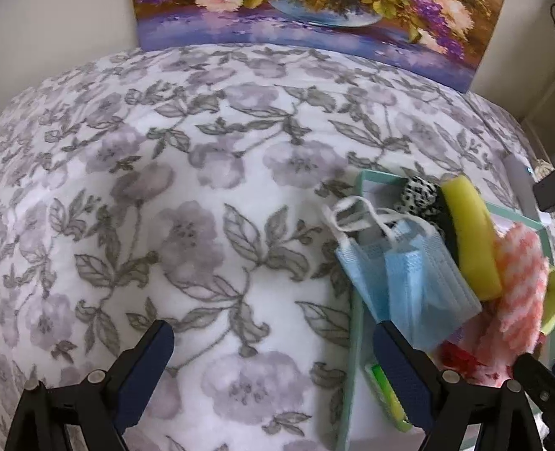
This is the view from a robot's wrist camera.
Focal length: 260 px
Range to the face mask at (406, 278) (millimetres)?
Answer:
approximately 127 millimetres
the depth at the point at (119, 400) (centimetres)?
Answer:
approximately 5 centimetres
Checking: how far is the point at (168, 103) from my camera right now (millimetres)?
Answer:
approximately 255 millimetres
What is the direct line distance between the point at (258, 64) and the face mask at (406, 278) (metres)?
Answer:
approximately 0.33 metres
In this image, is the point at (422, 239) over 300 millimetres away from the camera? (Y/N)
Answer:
N
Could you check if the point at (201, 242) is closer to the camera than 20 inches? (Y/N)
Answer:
Y
